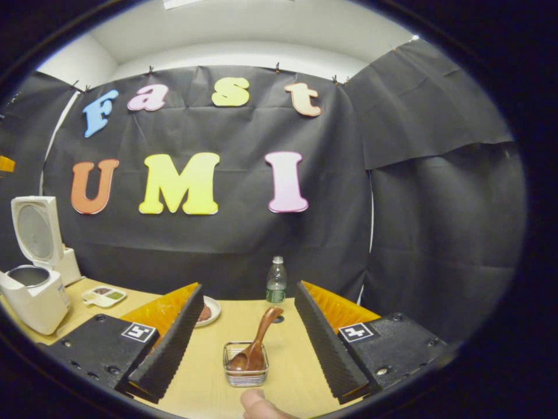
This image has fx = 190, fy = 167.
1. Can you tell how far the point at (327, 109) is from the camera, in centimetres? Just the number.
90.5
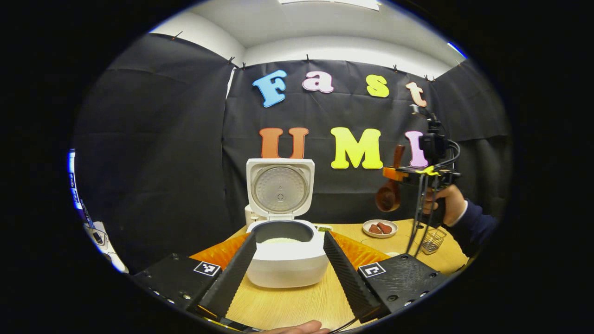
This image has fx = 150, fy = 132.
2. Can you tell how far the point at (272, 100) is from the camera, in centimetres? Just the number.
92.1
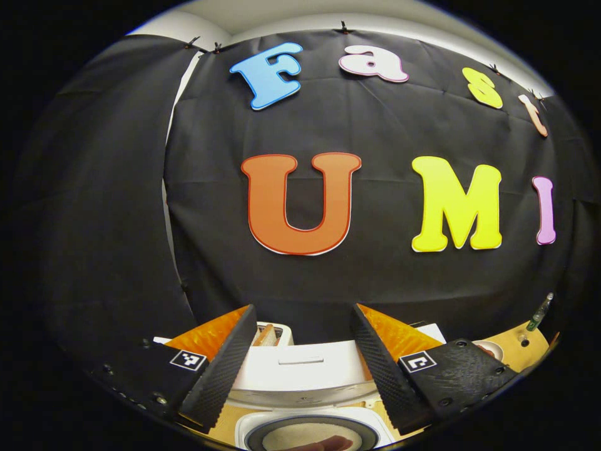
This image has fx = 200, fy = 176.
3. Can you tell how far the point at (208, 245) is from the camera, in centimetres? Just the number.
52.5
